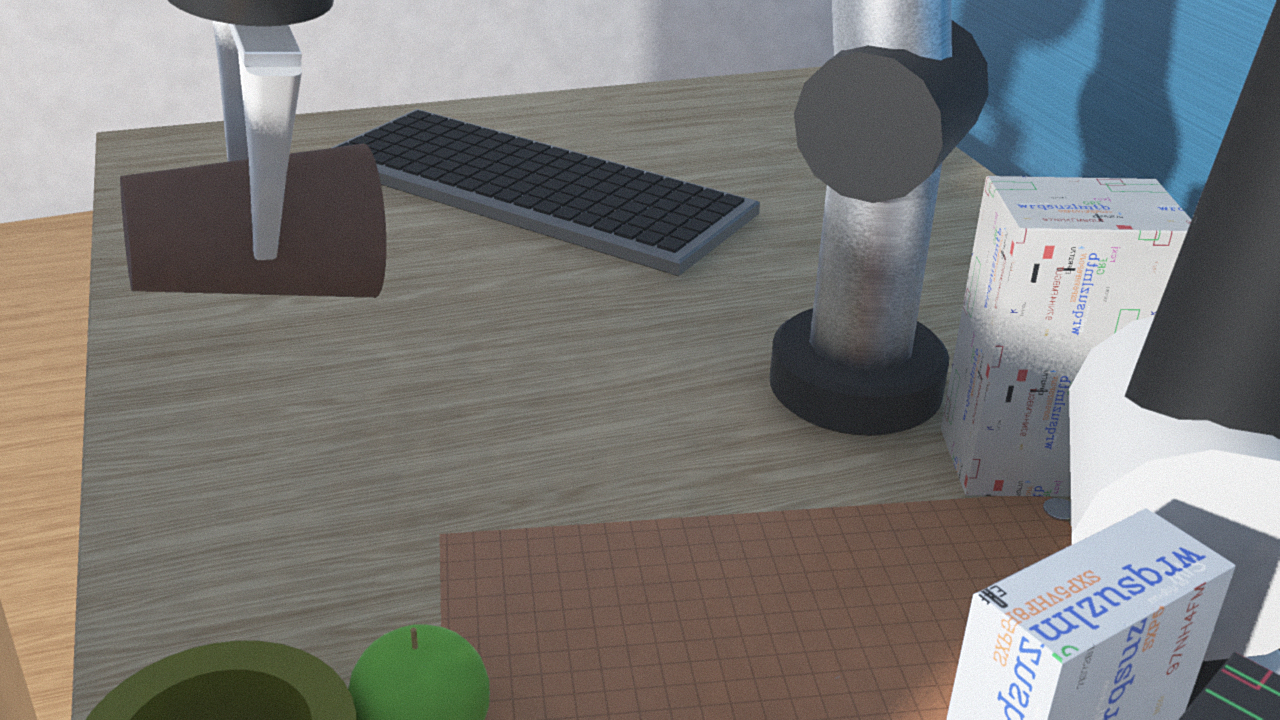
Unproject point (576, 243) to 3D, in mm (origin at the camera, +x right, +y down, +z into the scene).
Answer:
(-49, -90, 1000)

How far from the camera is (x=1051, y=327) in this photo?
2.251 feet

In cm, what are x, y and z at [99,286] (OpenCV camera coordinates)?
(-38.7, -5.3, 92.8)

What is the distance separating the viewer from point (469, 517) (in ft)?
2.350

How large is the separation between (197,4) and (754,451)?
40.9 centimetres

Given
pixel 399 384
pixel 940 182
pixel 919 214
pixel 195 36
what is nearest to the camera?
pixel 919 214

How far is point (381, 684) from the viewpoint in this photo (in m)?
0.540

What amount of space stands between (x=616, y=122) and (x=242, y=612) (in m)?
0.698

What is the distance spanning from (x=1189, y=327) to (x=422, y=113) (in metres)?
0.836

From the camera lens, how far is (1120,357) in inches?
21.93

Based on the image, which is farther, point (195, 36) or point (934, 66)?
point (195, 36)

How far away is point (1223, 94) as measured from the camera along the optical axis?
3.223ft

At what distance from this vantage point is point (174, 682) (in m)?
0.542

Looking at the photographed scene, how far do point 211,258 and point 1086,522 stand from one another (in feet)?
1.265

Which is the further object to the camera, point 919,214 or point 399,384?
point 399,384

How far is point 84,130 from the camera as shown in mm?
2935

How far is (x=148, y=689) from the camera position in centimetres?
53.8
